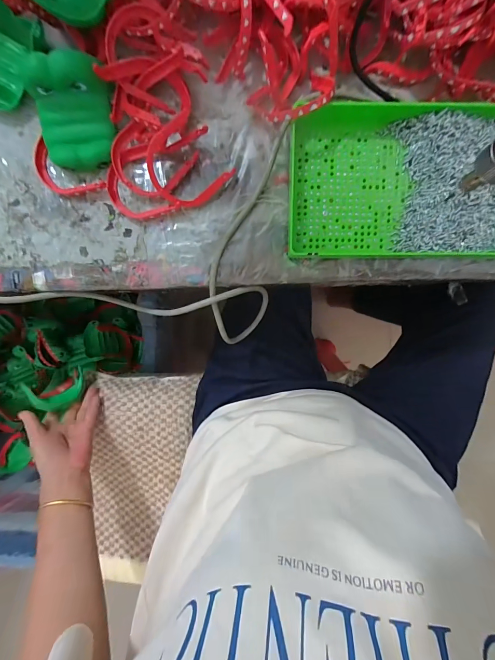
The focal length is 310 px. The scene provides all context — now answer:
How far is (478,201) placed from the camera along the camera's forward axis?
1.044 ft

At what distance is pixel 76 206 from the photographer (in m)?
0.34

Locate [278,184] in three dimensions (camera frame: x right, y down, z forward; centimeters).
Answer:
(3.4, -16.1, 33.8)

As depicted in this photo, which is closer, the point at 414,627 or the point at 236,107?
the point at 414,627

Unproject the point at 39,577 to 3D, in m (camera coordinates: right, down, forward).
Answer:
(-0.224, 0.267, 0.329)

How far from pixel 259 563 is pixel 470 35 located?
1.536 ft

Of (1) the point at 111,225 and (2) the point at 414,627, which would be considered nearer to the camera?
(2) the point at 414,627

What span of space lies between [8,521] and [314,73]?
1055 millimetres

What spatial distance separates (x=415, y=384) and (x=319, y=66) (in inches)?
18.85

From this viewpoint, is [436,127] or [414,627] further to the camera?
[436,127]

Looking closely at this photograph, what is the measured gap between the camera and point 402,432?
1.354 ft

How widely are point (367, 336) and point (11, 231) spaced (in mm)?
955

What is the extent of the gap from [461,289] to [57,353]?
759 millimetres

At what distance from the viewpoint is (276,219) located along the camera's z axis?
0.34 m

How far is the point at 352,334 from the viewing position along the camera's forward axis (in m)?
1.04

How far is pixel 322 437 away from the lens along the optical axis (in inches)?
12.99

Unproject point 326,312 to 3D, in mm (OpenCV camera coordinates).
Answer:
(279, -62, 1085)

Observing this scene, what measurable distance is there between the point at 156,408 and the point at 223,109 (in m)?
0.43

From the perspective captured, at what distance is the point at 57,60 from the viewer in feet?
0.91

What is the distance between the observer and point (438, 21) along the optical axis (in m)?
0.29

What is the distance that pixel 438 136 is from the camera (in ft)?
1.02
